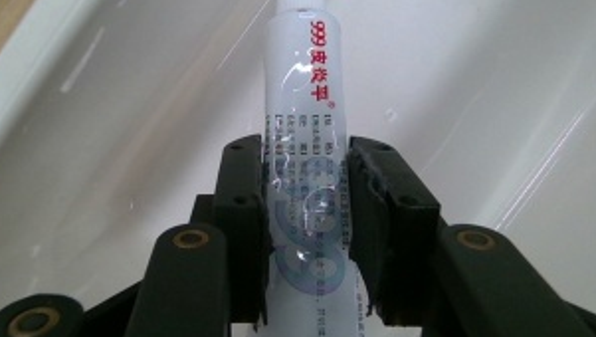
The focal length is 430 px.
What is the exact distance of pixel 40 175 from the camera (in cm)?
17.9

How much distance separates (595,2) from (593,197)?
0.092 meters

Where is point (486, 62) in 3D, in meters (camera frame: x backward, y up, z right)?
(-0.205, 0.049, 0.086)

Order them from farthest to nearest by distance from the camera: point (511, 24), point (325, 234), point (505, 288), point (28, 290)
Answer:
1. point (511, 24)
2. point (28, 290)
3. point (325, 234)
4. point (505, 288)

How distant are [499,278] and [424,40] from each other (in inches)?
6.10

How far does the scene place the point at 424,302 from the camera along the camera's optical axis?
83 mm

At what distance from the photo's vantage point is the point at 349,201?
101mm

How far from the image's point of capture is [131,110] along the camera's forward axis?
183 mm

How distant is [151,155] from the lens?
18.6 cm

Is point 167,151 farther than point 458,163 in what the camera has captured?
No

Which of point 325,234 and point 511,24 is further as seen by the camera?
point 511,24

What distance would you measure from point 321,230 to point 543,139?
164 mm

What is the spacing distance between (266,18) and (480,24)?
98 mm

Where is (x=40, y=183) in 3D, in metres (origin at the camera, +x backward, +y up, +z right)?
(-0.180, -0.007, -0.113)

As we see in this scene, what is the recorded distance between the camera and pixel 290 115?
0.101 m

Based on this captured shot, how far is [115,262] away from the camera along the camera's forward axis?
7.41 inches

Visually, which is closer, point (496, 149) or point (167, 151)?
point (167, 151)

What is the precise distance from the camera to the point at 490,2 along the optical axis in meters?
0.203

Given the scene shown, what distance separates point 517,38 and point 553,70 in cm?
2.3

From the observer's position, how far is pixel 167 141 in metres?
0.186

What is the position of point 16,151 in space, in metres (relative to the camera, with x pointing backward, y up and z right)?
(-0.177, 0.007, -0.123)

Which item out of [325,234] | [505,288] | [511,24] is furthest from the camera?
[511,24]

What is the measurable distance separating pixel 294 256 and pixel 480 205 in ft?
0.480
